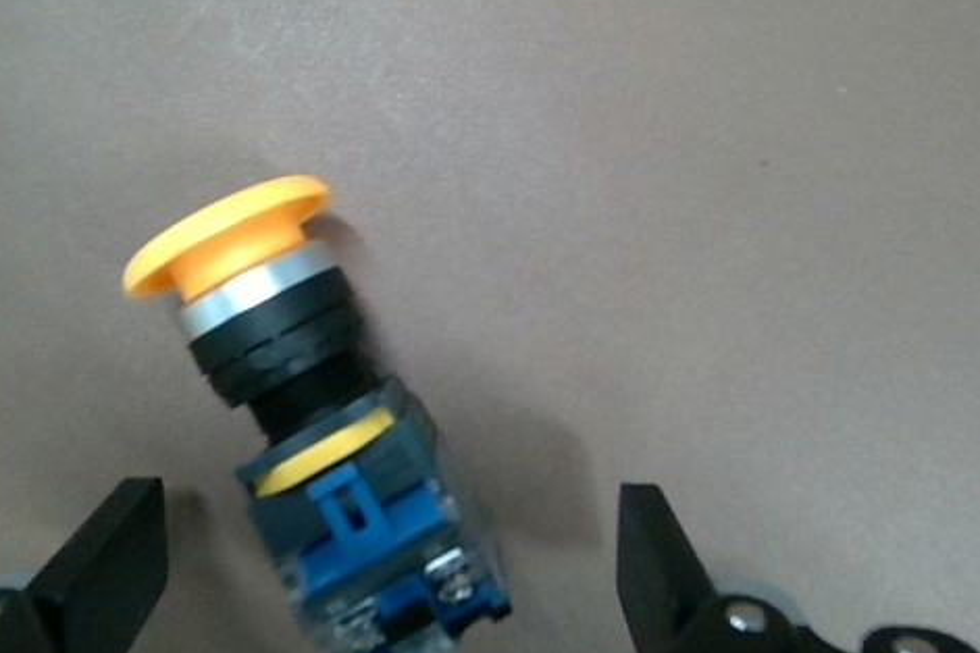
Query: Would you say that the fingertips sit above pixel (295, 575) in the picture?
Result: Yes
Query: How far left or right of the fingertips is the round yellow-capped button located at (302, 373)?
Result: Left by 1.5 cm
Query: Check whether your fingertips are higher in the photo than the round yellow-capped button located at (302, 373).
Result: No
